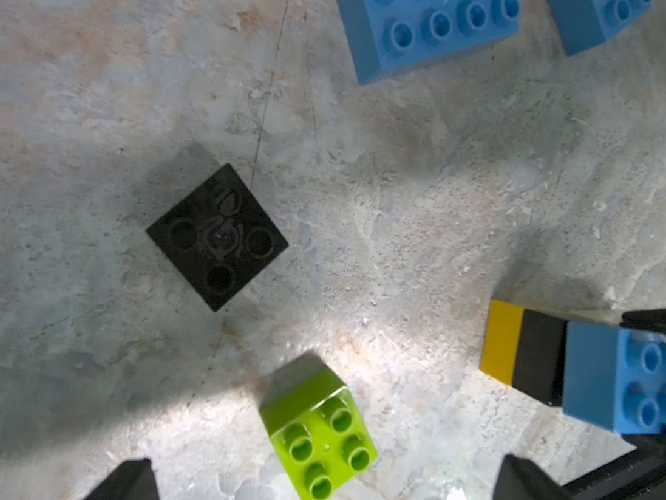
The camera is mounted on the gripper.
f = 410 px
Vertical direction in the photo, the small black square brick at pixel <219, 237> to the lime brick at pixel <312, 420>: down.
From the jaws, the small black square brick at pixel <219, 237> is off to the left as seen in the photo.
